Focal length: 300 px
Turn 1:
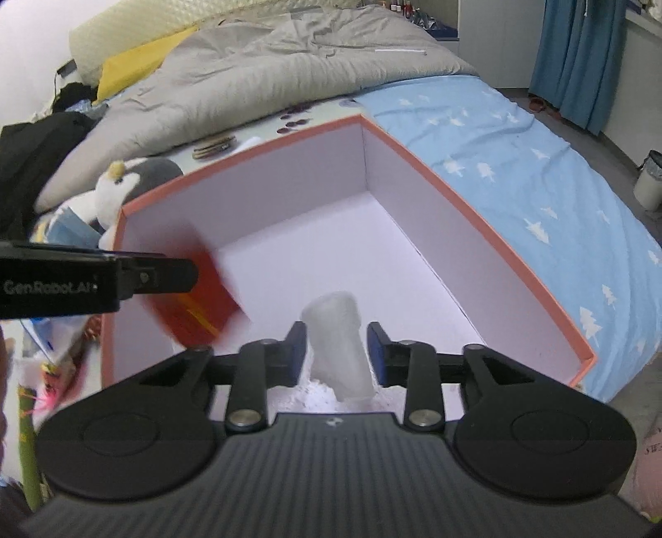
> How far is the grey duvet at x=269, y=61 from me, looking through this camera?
It's about 22.4 inches away.
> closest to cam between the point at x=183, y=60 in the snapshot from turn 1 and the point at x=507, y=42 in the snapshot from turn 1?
The point at x=183, y=60 in the snapshot from turn 1.
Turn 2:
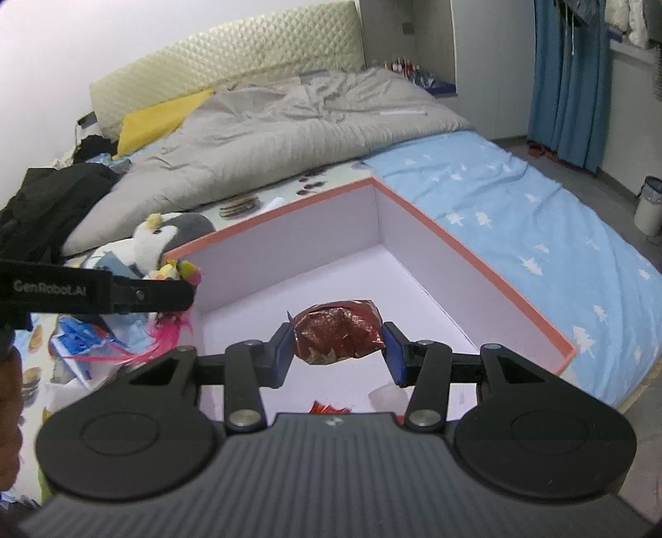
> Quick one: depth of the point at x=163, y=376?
Maybe 2.9 inches.
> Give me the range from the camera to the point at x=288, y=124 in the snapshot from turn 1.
The point at x=288, y=124 in the snapshot from turn 1 sits about 22.3 inches away.
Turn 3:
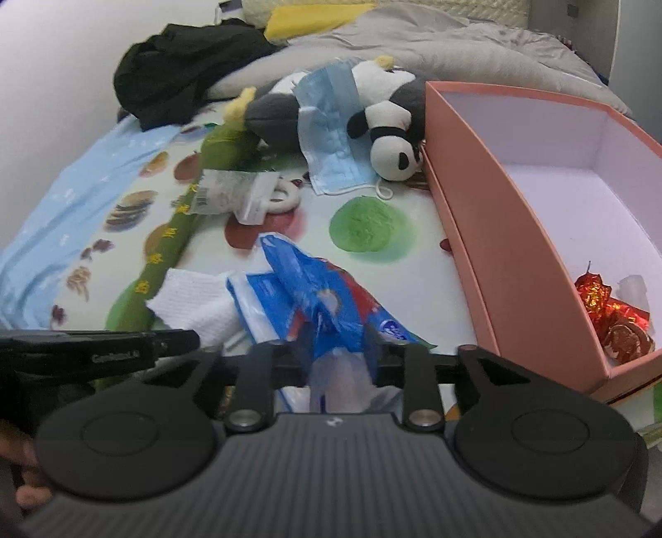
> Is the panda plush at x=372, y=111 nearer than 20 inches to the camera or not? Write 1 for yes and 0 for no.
1
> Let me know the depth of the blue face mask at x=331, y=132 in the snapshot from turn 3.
I'd say 14.9 inches.
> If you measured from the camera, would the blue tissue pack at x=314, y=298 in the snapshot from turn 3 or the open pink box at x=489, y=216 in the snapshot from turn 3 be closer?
The blue tissue pack, I think.
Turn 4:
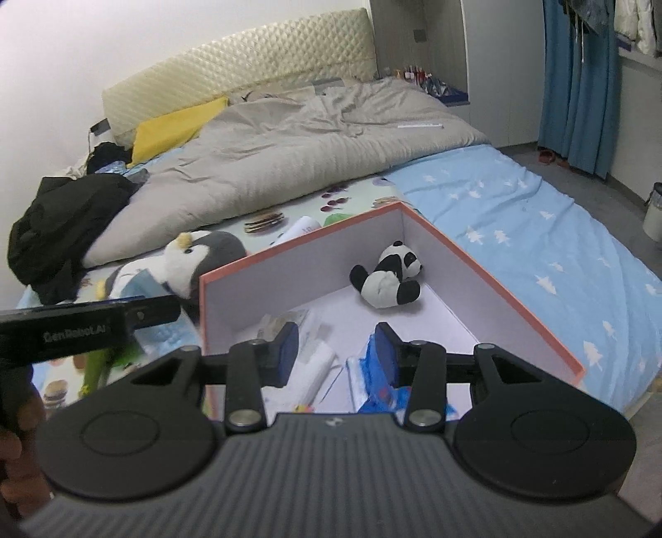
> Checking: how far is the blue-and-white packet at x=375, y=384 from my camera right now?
The camera is 10.5 inches from the blue-and-white packet at x=375, y=384.
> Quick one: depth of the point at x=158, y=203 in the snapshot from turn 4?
The camera is 29.5 inches from the point at x=158, y=203 in the snapshot from turn 4.
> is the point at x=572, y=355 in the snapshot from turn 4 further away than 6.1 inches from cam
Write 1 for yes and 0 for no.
1
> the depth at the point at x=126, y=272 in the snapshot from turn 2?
I'd estimate 15.2 inches.
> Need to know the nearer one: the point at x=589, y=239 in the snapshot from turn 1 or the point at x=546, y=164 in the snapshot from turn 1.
Going with the point at x=589, y=239 in the snapshot from turn 1.
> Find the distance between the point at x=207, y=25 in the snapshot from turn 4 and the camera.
Approximately 55.3 inches.
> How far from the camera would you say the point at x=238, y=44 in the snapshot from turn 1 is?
Depth: 32.6 inches.
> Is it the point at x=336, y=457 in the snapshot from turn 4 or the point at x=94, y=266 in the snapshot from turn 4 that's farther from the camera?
Probably the point at x=94, y=266 in the snapshot from turn 4.
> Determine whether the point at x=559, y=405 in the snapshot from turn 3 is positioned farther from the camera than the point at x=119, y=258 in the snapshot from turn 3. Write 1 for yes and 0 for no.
0
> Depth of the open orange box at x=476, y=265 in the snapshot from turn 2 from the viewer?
Approximately 10.4 inches.
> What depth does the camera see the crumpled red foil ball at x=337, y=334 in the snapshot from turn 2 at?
Around 5.5 inches.
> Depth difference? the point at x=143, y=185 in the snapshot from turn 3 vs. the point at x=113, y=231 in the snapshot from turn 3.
Something like 3.1 inches.
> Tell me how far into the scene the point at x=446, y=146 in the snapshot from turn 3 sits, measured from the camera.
Close to 10.6 inches.
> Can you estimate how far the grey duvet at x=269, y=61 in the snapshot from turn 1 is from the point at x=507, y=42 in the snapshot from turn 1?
They're about 69.0 inches apart.
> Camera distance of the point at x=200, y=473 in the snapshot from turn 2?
Somewhere near 1.5 inches.
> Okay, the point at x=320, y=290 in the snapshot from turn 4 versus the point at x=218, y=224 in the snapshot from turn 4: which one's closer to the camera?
It looks like the point at x=320, y=290 in the snapshot from turn 4 is nearer.
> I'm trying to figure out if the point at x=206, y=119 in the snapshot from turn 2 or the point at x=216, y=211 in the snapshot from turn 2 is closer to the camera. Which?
The point at x=216, y=211 in the snapshot from turn 2 sits closer.
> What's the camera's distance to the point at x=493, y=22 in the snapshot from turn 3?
It's roughly 49.1 inches from the lens.
